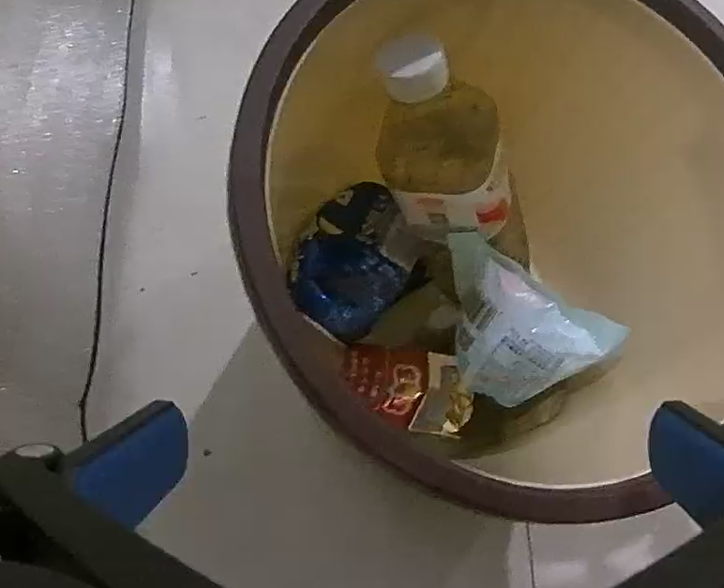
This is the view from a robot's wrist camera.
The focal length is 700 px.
How far is the spot at pixel (110, 475) to the spot at pixel (139, 153), in inches?
=> ~16.9 inches
Distance of the spot at pixel (514, 560) relative to the spot at pixel (359, 242), in inches?
=> About 9.8 inches apart.
At what distance from the camera does the spot at pixel (345, 401) appear, in inches?
=> That's 8.7 inches.
If I drew a straight line from the spot at pixel (345, 401) to the spot at pixel (7, 8), how long would it be, in inches?
=> About 8.2 inches apart.
Let me know the depth of the spot at pixel (7, 8). Measure in inches.
=> Somewhere near 9.7 inches.
camera to the spot at pixel (359, 242) distance pls
Measure in inches.
=> 17.8 inches from the camera.
camera to the spot at pixel (108, 274) distance pls
Measure in inches.
=> It's about 18.6 inches away.
depth from camera for the spot at pixel (110, 475)
Measure in inches.
=> I'd say 4.3 inches.
